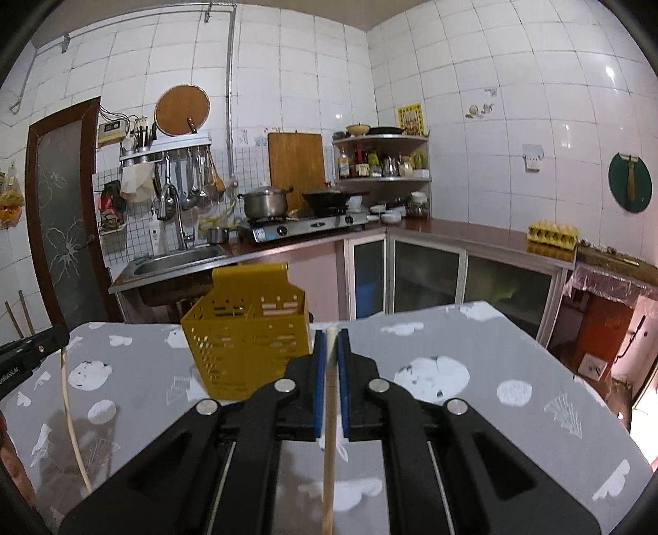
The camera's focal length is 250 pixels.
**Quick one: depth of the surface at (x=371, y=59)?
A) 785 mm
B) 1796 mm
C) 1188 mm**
B

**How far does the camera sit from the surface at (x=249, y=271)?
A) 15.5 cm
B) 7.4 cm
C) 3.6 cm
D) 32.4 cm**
D

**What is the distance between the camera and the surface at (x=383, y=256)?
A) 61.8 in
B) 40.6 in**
A

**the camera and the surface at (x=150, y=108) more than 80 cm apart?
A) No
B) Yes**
B

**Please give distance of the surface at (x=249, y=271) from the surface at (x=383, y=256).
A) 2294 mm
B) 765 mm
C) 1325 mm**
C

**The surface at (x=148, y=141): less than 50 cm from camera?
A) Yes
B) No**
B

